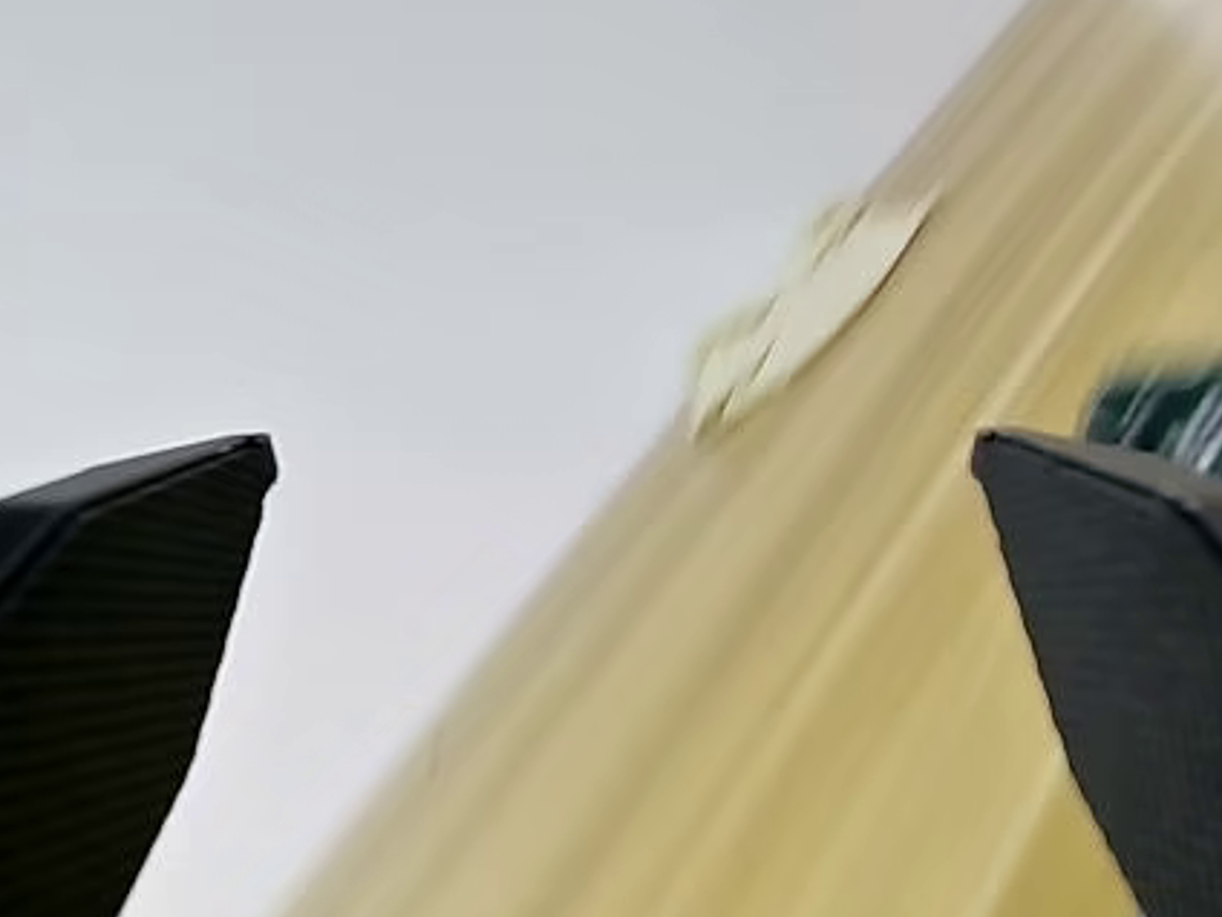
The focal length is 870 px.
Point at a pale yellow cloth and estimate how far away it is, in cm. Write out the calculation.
Pixel: (848, 252)
Edges: (689, 418), (898, 203)
Apparent size = sqrt((898 - 689)**2 + (418 - 203)**2) = 300 px
Actual size ~ 22.4 cm
Depth = focal length * actual size / apparent size = 870 * 22.4 / 300 = 65.0 cm
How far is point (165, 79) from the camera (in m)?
0.598
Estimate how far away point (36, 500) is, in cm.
6.8
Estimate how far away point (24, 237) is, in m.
0.553
